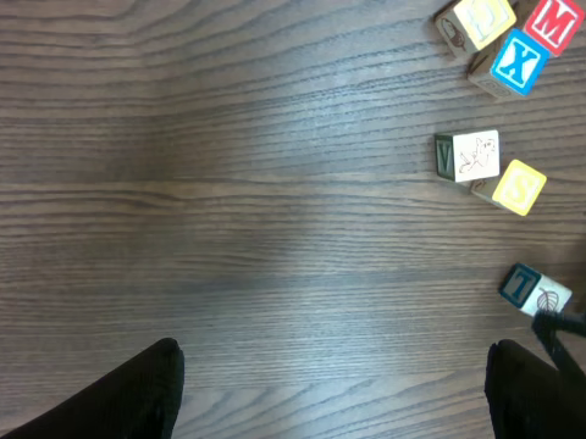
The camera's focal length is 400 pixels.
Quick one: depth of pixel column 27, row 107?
About 0.253 metres.
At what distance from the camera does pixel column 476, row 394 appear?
About 0.319 metres.
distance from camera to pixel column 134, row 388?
About 0.075 metres.
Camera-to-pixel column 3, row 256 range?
About 0.274 metres.
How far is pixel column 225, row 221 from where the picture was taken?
About 0.275 metres.
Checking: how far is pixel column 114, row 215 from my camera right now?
About 0.271 metres.
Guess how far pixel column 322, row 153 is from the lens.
About 0.267 metres.
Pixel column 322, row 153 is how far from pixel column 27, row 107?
About 0.182 metres.
